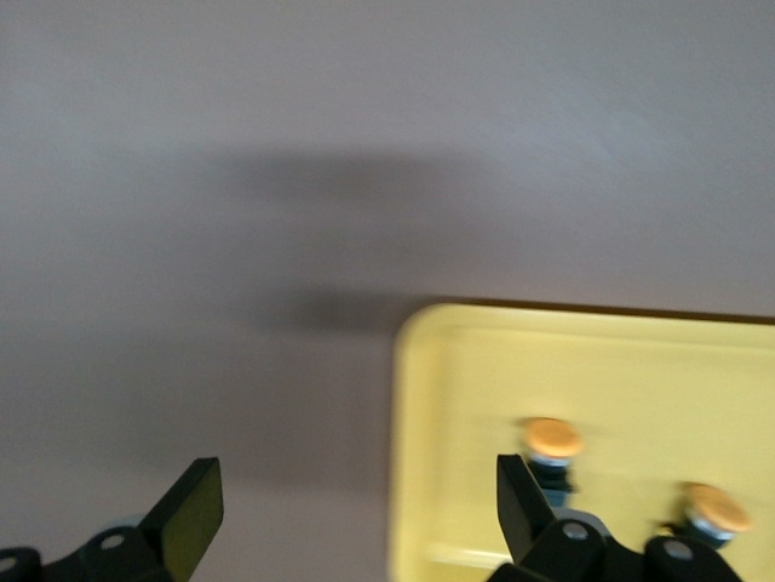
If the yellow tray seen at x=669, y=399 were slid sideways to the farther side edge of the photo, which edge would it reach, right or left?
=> left
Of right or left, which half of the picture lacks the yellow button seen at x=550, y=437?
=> left
